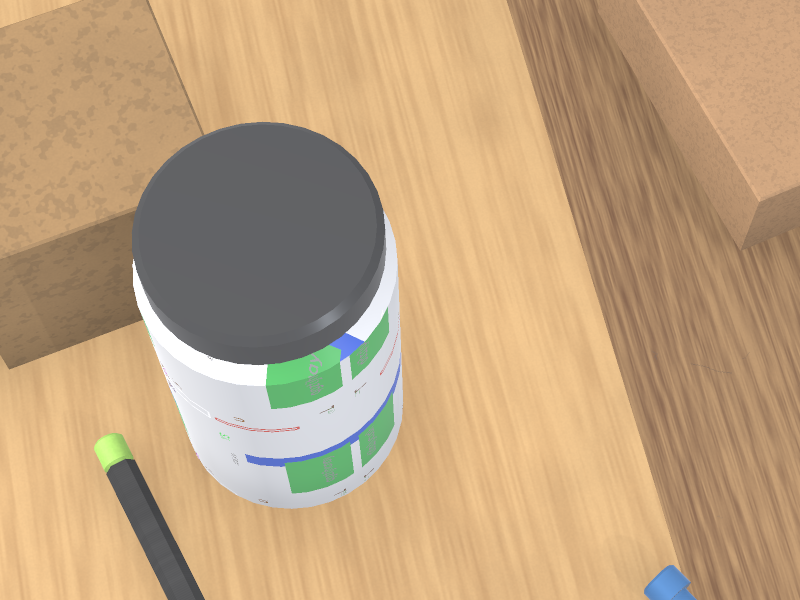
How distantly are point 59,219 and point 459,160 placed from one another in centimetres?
14.9

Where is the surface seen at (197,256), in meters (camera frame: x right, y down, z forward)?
(-0.050, -0.011, 0.400)

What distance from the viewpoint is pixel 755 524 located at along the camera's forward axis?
500 millimetres

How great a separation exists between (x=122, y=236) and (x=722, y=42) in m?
0.20

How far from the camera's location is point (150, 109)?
0.48 metres

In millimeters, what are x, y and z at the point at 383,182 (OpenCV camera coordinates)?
(-6, -40, 551)

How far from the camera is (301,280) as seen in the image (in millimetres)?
396

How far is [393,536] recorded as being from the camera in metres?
0.50

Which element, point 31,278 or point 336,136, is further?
point 336,136

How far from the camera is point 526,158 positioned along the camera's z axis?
0.55 meters

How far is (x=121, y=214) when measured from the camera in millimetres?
469

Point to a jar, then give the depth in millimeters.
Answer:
(274, 310), 393 millimeters

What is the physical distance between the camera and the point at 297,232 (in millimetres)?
402

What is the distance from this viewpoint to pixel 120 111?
48.3 centimetres

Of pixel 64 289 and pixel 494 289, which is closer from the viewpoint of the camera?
pixel 64 289

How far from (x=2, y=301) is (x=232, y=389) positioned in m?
0.11

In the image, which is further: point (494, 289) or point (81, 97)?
point (494, 289)

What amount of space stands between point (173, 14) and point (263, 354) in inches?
8.83
